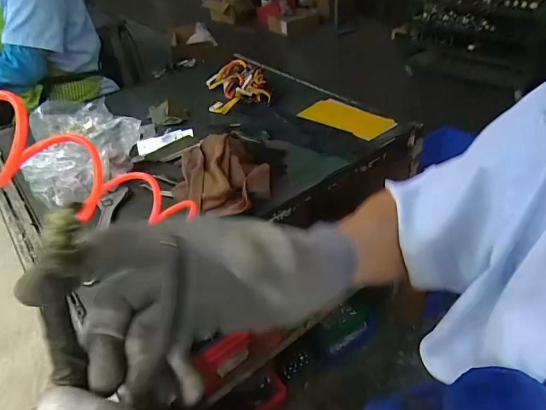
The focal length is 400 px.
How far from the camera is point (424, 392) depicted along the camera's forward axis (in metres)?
0.500

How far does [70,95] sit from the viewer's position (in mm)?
1421

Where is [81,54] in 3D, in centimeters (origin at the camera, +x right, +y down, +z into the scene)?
(-63.6, -50.0, 134.4)

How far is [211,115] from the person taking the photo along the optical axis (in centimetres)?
106.1

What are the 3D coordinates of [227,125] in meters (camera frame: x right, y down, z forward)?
(-0.111, -0.195, 0.973)

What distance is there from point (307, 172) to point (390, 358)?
0.796 metres

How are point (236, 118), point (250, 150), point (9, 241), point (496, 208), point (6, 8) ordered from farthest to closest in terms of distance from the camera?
point (6, 8), point (236, 118), point (250, 150), point (9, 241), point (496, 208)

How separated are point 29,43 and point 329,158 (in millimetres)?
954

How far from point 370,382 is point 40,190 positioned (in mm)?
1082

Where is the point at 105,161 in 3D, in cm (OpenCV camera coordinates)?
(-32.2, -8.4, 77.3)

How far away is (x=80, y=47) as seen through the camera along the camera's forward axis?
1330 mm

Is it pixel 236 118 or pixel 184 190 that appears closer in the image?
pixel 184 190

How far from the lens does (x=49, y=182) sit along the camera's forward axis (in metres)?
0.726

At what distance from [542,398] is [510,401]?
0.088 feet

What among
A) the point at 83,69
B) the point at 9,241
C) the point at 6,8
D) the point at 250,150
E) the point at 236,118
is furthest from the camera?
the point at 83,69

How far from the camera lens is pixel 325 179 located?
2.546 ft

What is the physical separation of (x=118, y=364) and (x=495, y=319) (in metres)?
0.236

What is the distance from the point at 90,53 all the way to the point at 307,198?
1053 millimetres

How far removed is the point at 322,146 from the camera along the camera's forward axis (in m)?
0.881

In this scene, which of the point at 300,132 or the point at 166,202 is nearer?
the point at 166,202

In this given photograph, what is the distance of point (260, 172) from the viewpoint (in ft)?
2.483

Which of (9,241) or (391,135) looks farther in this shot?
(391,135)

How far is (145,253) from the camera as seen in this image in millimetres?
202
